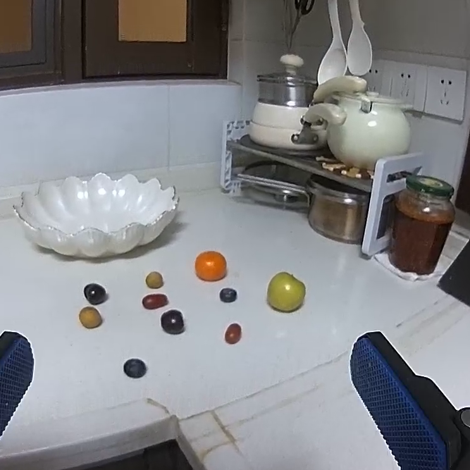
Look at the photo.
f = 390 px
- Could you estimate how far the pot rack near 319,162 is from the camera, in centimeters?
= 67.0
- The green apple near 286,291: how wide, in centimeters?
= 4.8
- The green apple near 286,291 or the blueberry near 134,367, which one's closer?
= blueberry
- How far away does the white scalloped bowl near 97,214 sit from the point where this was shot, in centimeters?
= 73.6
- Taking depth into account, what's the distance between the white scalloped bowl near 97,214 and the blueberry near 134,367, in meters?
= 0.422
